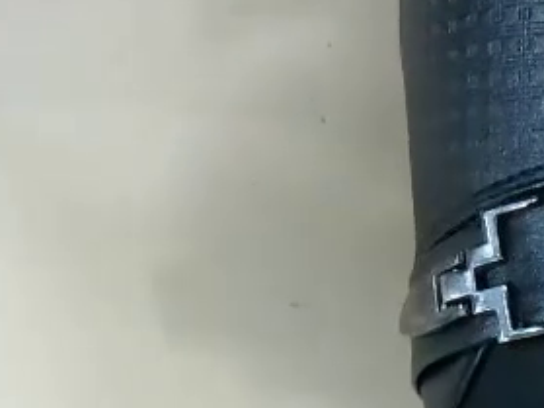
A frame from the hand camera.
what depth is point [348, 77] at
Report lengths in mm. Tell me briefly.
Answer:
Point [348, 77] sits 184 millimeters from the camera.
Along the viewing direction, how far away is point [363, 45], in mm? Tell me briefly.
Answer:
The depth of point [363, 45] is 181 millimeters.
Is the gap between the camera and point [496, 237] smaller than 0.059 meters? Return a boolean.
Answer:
false
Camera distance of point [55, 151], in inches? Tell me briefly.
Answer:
Along the camera's viewing axis, point [55, 151] is 8.3 inches out.
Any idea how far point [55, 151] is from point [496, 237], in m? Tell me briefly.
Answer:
The actual distance between point [55, 151] and point [496, 237] is close to 0.145 meters.
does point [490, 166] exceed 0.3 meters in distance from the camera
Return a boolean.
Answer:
false
